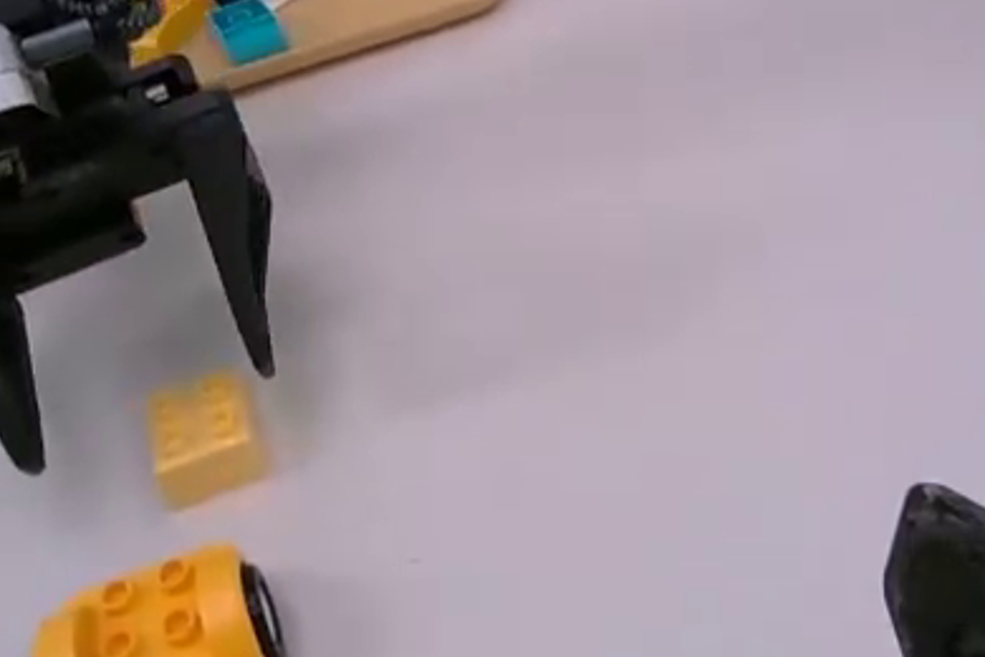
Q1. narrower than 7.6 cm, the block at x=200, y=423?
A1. Yes.

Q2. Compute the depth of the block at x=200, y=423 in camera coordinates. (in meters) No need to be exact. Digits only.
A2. 0.32

